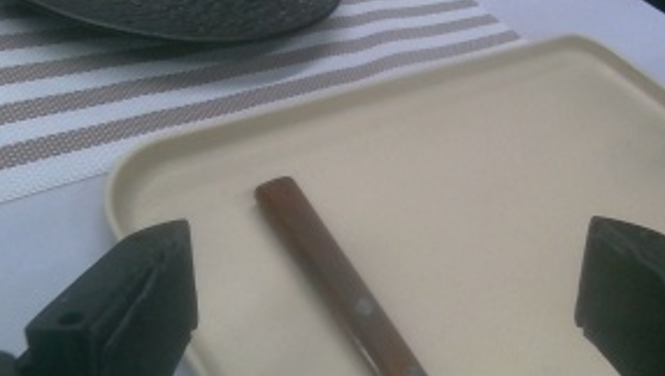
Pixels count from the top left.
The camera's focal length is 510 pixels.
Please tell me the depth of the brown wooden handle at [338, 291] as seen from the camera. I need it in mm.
174 mm from the camera.
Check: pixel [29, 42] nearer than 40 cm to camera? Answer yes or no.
yes
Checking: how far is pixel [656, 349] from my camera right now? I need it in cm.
I'd say 7.4 cm.
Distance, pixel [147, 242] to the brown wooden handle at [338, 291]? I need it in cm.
~9.7 cm
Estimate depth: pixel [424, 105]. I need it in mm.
The camera is 278 mm from pixel [424, 105].
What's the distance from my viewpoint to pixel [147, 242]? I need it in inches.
3.4 in, roughly.
